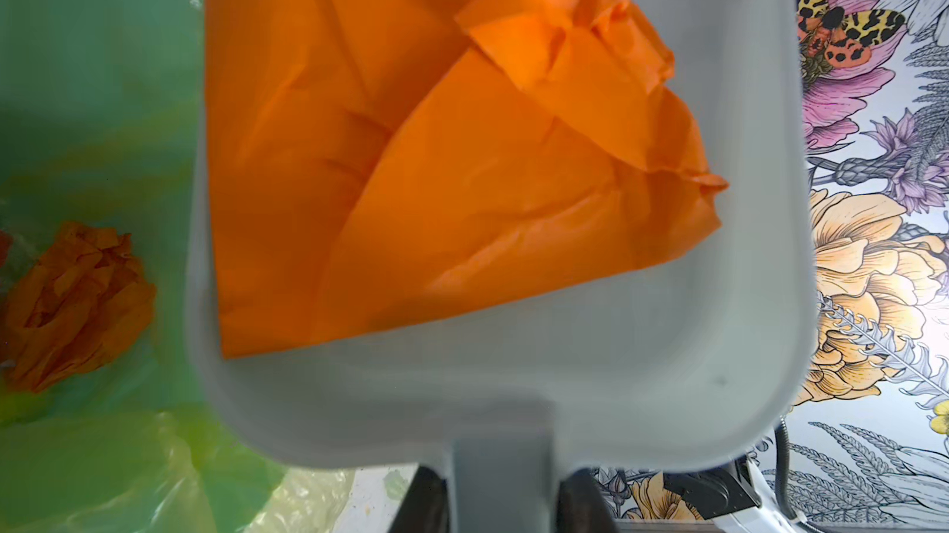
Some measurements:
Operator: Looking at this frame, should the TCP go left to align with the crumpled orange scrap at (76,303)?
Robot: Yes.
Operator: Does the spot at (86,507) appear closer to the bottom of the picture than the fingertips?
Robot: Yes.
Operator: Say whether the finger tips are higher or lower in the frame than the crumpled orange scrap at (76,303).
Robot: Lower.
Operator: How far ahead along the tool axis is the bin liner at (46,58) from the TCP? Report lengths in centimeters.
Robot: Roughly 14.0 cm.
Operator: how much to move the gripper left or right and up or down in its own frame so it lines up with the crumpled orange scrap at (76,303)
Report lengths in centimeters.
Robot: 25.2 cm left / 6.2 cm down.
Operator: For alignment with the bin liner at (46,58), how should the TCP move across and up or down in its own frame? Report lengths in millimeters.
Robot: 215 mm left / 66 mm up.
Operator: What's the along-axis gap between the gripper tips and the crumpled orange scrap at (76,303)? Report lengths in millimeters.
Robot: Roughly 130 mm.
